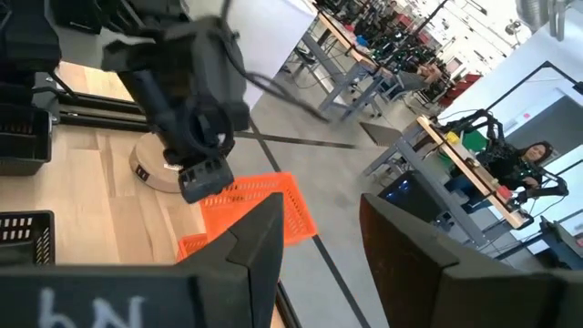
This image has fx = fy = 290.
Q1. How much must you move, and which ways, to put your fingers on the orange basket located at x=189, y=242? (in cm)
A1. 17.5 centimetres left / 22.5 centimetres down / 29.4 centimetres forward

